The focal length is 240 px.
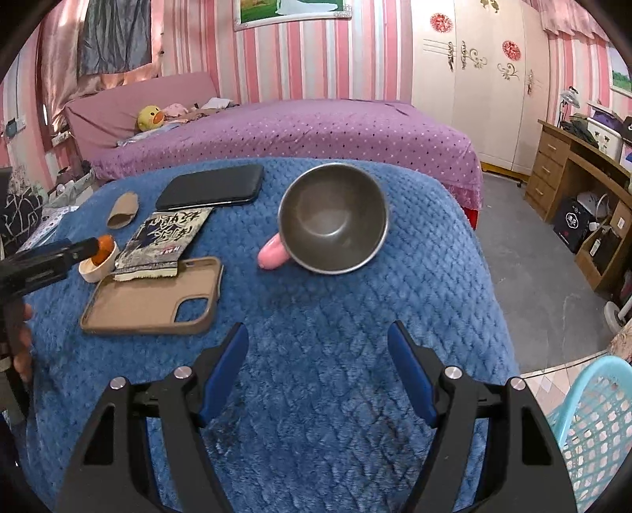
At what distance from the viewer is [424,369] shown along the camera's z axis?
0.07m

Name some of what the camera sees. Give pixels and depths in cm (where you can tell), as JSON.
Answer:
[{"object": "wooden desk", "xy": [584, 177]}, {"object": "pink cup", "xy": [334, 223], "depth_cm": 21.9}, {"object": "light blue basket", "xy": [588, 418]}, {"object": "wrapper", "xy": [166, 238], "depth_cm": 22.0}]

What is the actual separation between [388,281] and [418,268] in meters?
0.03

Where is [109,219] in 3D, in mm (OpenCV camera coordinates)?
(-300, -57, 253)

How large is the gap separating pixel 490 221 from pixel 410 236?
1.38 metres

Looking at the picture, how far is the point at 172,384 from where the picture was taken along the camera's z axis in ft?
0.20

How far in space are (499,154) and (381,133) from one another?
6.423ft

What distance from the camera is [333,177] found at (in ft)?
0.55

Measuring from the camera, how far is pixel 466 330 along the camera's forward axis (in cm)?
13.5

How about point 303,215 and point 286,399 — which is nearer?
point 286,399

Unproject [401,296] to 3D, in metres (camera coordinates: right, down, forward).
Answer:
(0.058, 0.026, 0.160)

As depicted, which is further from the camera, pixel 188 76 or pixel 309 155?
pixel 188 76

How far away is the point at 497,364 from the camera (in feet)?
0.38

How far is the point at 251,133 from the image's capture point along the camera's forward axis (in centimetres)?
84.3

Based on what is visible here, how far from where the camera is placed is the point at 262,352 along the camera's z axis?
14.0 centimetres

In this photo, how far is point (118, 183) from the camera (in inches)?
15.25

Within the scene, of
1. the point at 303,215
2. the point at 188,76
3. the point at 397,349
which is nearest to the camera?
the point at 397,349

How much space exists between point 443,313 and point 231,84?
10.559ft
